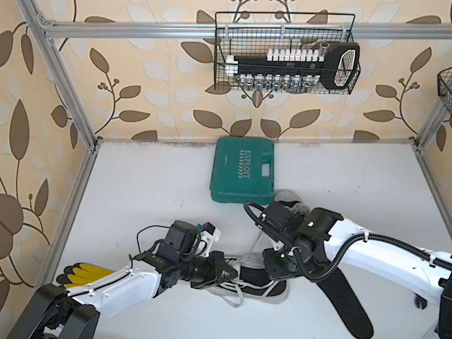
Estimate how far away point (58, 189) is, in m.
1.02
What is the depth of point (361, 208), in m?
1.08
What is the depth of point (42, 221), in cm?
97.7
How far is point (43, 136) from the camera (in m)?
0.98
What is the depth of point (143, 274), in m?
0.60
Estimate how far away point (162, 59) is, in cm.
101.5
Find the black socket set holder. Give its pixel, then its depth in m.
(335, 65), 0.849 m
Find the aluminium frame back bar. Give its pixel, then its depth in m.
(55, 29), 0.929 m
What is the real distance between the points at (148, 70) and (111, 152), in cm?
33.8
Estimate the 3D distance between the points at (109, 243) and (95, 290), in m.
0.50
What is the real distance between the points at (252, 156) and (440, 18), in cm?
63.8
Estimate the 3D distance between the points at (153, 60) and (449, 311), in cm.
92.5
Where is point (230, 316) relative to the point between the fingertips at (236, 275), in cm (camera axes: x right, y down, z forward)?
-1.4, 10.6, 1.3
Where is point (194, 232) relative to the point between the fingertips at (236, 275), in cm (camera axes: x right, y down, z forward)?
-8.8, -12.5, -12.3
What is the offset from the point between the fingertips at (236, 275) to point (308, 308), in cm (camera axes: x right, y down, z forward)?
17.9, 8.6, 1.4
